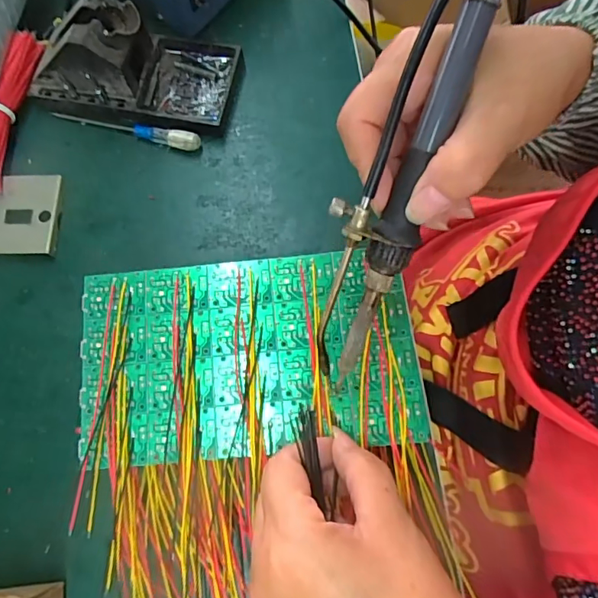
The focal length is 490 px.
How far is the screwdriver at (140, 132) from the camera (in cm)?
38.1
